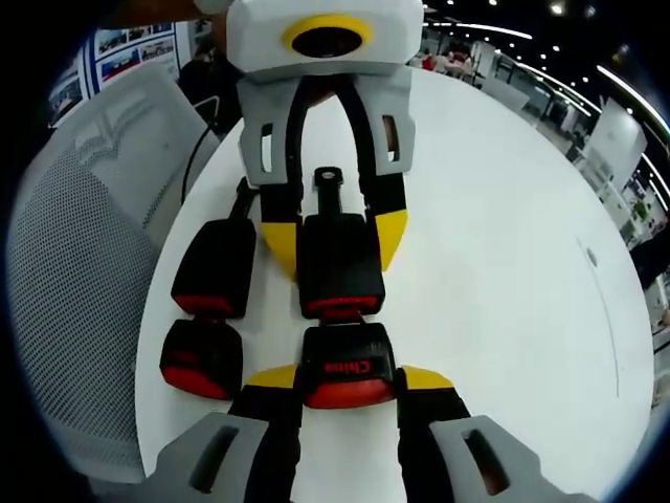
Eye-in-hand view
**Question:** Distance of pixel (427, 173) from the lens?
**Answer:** About 24.6 cm.

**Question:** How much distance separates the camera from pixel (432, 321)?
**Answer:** About 14.8 cm.

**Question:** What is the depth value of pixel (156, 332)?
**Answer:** About 12.7 cm.

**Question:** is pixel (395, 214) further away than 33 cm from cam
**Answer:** No.

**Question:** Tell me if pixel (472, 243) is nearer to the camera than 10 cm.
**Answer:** No.

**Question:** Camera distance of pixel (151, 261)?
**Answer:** About 18.5 cm.

